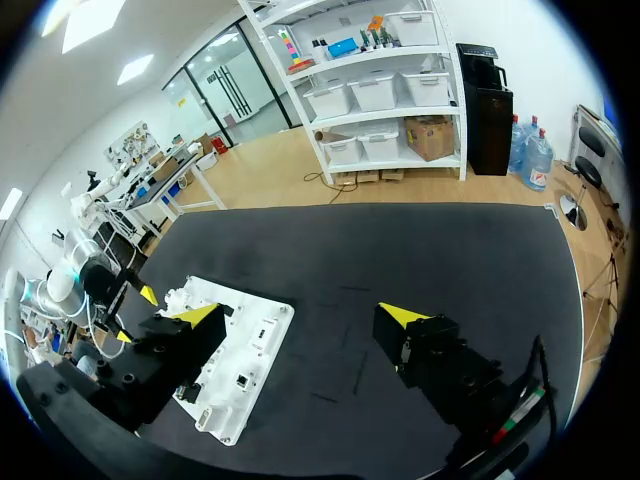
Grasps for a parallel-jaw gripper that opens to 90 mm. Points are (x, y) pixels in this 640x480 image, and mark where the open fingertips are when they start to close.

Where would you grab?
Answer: [[236, 392], [257, 368]]

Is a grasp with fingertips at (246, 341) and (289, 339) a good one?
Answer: Yes

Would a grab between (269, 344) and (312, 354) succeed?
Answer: No

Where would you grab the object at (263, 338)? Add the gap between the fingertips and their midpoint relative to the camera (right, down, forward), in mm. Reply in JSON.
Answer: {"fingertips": [[249, 330], [287, 346]], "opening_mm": 73, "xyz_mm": [-60, 149, 275]}

